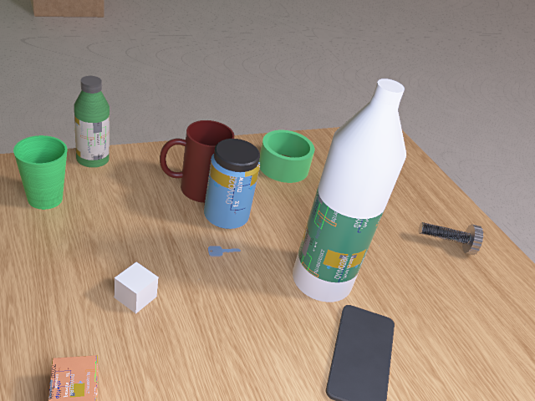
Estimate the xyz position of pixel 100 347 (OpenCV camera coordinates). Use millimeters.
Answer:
(-194, 171, 651)

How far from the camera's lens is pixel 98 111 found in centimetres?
84.0

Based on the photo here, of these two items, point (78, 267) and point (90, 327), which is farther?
point (78, 267)

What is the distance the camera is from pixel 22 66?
8.292ft

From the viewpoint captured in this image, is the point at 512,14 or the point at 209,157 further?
the point at 512,14

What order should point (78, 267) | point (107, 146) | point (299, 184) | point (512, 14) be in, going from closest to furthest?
point (78, 267) → point (107, 146) → point (299, 184) → point (512, 14)

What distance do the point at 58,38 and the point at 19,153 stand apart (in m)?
2.262

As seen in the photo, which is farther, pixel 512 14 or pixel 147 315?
pixel 512 14

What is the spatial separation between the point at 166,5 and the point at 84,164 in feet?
8.961

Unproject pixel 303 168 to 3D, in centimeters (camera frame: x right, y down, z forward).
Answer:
(6.2, -5.5, 95.5)

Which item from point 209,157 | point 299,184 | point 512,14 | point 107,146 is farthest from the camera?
point 512,14

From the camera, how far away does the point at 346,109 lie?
108.80 inches

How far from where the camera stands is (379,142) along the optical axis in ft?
2.024

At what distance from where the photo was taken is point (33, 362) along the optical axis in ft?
2.034

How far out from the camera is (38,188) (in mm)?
775

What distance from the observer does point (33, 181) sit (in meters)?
0.766

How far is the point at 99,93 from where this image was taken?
32.93 inches

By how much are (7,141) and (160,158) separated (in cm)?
149.3

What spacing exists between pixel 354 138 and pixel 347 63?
8.798ft

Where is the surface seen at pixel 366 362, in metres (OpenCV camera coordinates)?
(0.123, 0.201, 0.691)

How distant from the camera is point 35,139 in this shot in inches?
31.09

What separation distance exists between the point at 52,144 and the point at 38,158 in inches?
1.22

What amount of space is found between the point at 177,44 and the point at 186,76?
348mm
